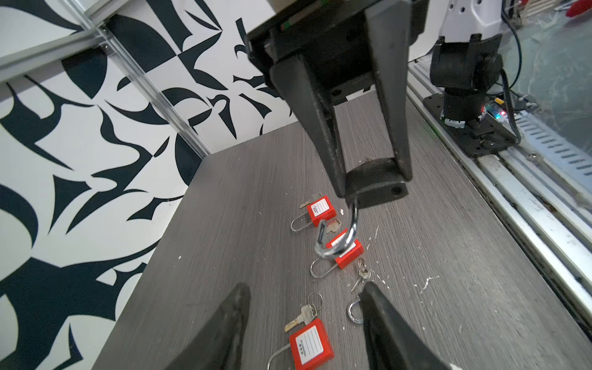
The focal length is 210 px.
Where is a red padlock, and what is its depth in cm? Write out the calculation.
Position in the image: (310, 346)
Opposite edges: (291, 352), (328, 339)
Size in pixels = sqrt((328 - 291)^2 + (352 - 339)^2) = 39 px
Real size: about 4.9 cm
Distance from the camera = focal length * real size / size in pixels = 210 * 4.9 / 39 = 26.4 cm
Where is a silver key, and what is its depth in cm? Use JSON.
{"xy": [302, 315], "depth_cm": 29.7}
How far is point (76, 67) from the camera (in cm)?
51.4
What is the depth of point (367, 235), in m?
0.338
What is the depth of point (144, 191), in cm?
58.9
